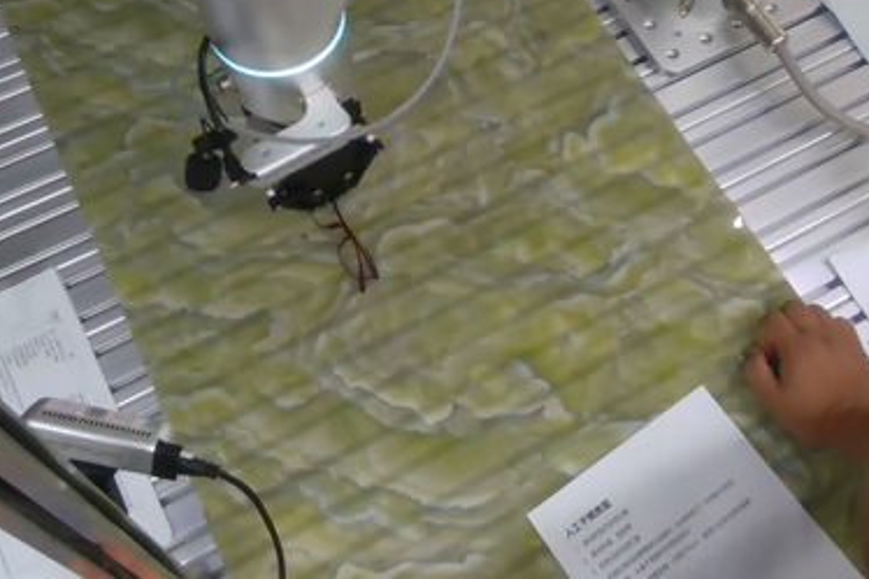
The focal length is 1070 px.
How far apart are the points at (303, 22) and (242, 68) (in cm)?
7.5
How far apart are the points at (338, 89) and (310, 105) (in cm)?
2.6
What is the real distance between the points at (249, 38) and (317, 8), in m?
0.050
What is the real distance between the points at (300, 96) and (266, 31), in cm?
8.9
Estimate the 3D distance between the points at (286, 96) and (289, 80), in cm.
2.2
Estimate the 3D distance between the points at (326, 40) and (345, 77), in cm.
6.6
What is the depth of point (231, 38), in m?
0.724
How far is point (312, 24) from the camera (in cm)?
72.8
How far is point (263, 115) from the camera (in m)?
0.817
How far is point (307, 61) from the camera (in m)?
0.759
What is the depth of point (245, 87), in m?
0.789
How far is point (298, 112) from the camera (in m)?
0.811
